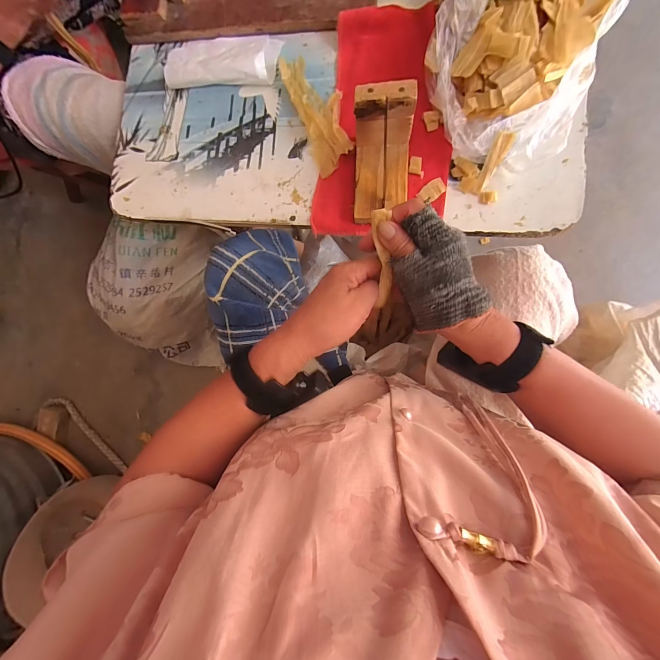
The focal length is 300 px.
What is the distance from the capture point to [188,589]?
137mm

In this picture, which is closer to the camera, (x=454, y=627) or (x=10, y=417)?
(x=454, y=627)

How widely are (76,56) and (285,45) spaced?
1.505 ft

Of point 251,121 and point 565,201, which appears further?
point 251,121

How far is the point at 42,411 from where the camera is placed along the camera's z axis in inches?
35.89

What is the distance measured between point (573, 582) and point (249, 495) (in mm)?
176

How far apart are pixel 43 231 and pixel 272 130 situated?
105.3 cm

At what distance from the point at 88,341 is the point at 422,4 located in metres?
1.160

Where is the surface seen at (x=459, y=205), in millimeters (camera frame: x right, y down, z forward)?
(150, -145, 349)

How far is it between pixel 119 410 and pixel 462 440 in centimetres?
105.3

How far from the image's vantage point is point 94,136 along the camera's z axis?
0.486 m

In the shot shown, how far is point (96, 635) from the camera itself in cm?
15.0

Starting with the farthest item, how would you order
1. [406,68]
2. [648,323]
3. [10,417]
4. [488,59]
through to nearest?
1. [10,417]
2. [648,323]
3. [406,68]
4. [488,59]

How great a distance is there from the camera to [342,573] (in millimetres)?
147

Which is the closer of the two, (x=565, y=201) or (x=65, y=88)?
(x=565, y=201)

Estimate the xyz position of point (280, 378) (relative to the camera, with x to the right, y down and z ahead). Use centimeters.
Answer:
(-4.3, 4.2, 26.4)

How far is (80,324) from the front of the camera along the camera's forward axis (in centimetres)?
96.0

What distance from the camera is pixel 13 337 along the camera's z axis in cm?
98.1

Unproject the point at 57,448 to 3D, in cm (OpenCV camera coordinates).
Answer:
(-80.5, 34.9, 88.6)

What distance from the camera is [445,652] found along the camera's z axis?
0.124 metres

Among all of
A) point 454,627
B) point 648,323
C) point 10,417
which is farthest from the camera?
point 10,417

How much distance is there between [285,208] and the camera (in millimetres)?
381

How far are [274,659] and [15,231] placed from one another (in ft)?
4.710
